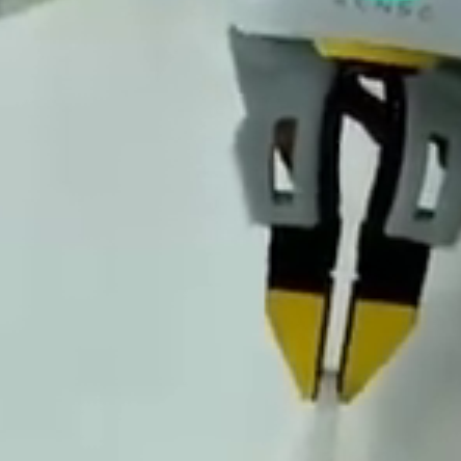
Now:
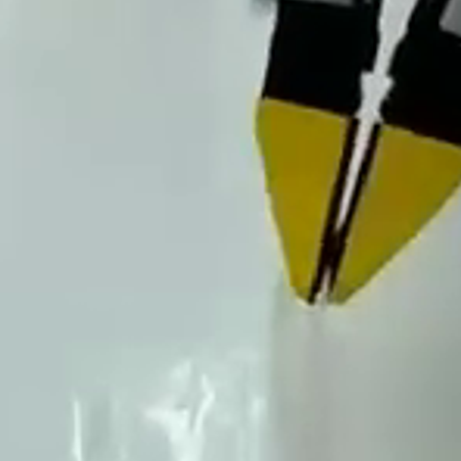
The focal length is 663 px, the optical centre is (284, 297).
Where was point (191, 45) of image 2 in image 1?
[157, 108]
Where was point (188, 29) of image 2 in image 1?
[154, 91]
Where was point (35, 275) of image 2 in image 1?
[8, 335]
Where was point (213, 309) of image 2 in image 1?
[177, 373]
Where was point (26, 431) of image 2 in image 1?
out of view
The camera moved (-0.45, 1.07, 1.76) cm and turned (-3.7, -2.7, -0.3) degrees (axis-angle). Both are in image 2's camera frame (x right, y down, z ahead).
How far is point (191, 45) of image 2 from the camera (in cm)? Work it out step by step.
In image 1: (157, 108)
Lens distortion: too large to triangulate
Estimated depth ≈ 47.4 cm
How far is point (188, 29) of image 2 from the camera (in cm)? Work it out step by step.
In image 1: (154, 91)
Lens distortion: too large to triangulate
Estimated depth ≈ 49.3 cm
